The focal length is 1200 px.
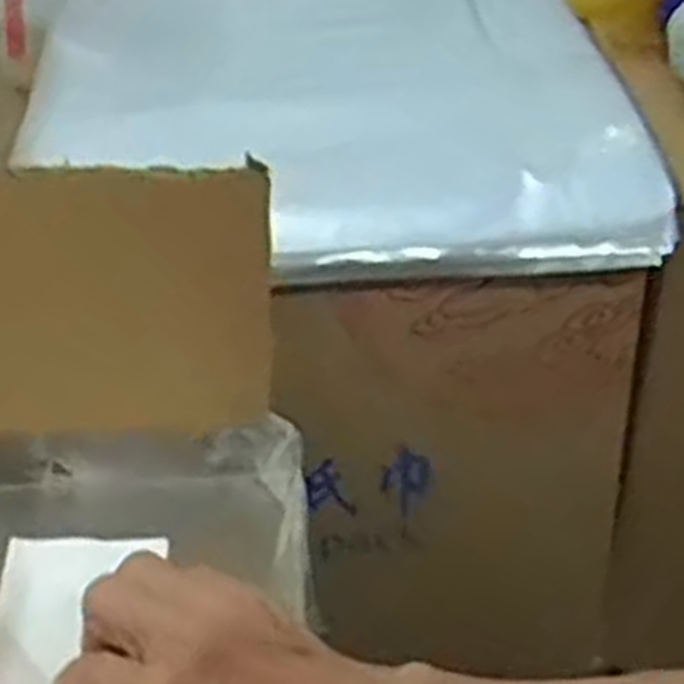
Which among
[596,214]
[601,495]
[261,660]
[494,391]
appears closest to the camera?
[261,660]

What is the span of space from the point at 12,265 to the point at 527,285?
265 millimetres

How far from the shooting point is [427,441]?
27.15 inches

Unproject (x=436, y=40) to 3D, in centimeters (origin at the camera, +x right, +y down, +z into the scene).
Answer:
(5.7, -18.2, 72.1)

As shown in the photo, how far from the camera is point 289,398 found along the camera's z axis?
665mm

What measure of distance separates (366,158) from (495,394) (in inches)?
5.91

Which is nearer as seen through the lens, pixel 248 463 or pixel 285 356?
pixel 248 463

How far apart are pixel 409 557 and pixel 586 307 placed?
19.9cm

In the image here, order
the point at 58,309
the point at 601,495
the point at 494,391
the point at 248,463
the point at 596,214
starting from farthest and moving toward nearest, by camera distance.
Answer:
the point at 601,495 > the point at 494,391 > the point at 596,214 > the point at 248,463 > the point at 58,309

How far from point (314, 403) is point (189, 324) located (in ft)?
0.580

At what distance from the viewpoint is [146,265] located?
0.483 m

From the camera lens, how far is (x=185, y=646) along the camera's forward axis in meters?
0.386

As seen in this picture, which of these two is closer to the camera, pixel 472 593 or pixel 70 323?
pixel 70 323

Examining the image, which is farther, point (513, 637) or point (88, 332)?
point (513, 637)

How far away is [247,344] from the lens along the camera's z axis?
1.673 feet

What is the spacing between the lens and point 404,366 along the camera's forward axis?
0.657m

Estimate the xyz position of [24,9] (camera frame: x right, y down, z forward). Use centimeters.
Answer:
(-20.4, -21.4, 76.5)

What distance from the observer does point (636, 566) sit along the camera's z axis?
78.4cm

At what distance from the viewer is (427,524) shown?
723mm

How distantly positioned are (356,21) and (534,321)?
238 mm

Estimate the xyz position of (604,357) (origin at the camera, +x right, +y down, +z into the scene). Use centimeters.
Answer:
(14.5, 0.9, 66.6)

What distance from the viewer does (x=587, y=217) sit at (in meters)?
0.600
